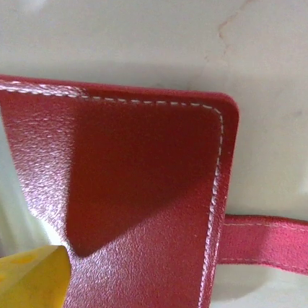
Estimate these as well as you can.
How far the fingers are from the red cover located at (124, 203)? I'd put it at 31 millimetres.
